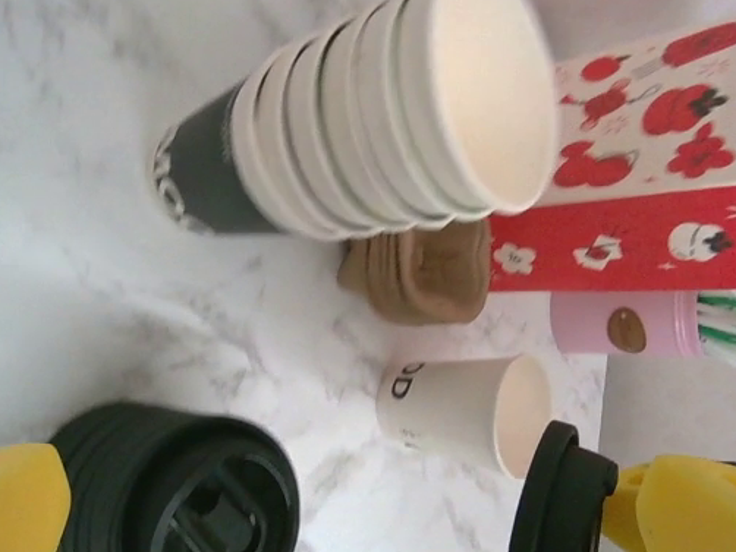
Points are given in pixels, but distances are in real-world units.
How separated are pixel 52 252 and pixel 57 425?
83mm

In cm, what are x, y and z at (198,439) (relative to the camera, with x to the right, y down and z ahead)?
(-6.8, 6.6, 22.7)

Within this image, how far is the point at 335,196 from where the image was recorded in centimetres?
22.1

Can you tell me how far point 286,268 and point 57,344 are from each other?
0.501 ft

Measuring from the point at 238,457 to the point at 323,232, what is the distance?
10.2 centimetres

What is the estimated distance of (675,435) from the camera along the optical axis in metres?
0.81

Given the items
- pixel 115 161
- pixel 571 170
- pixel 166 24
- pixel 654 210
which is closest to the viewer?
pixel 115 161

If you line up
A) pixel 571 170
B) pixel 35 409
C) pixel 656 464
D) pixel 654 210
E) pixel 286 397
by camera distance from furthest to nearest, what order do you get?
pixel 571 170 > pixel 654 210 > pixel 286 397 > pixel 35 409 > pixel 656 464

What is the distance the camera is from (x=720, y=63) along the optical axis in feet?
1.50

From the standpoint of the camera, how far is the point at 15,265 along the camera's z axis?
0.26 meters

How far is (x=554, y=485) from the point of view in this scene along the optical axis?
0.21m

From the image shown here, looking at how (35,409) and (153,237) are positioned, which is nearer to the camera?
(35,409)

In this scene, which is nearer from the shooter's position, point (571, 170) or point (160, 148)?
point (160, 148)

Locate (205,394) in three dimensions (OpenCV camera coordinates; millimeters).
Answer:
(-95, 70, 331)

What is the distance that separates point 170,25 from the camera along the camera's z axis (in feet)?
1.07

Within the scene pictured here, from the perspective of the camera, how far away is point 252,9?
37.4 cm

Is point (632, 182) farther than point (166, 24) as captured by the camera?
Yes

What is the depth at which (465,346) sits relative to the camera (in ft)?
1.80

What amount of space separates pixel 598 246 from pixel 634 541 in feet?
0.89

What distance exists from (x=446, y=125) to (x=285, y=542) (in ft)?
0.60

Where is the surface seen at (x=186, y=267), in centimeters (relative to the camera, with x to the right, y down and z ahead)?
(-10.4, -0.5, 32.6)

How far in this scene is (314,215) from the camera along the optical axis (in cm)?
23.9

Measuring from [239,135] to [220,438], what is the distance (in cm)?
12.5
